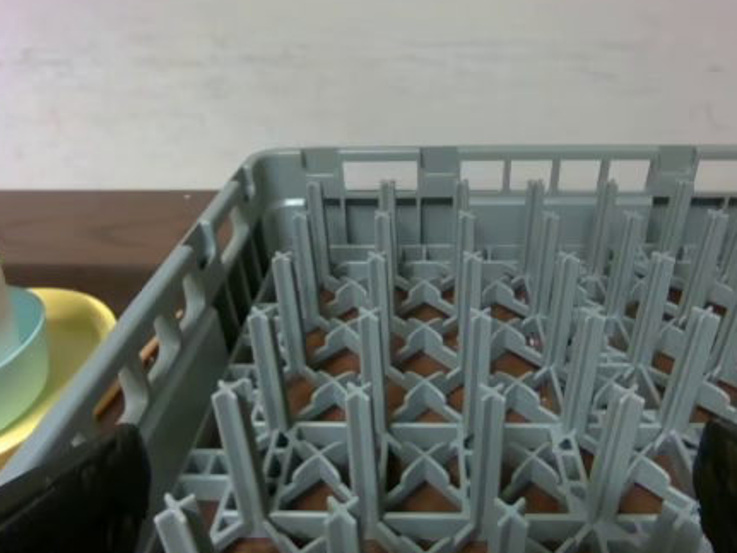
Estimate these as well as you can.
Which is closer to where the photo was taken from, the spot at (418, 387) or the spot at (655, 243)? That would be the spot at (418, 387).
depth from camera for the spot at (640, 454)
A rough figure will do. It's about 27 cm away.
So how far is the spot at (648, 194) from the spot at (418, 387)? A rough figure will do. Around 26 cm, point to point.
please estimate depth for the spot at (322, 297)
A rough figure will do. The depth is 43 cm.
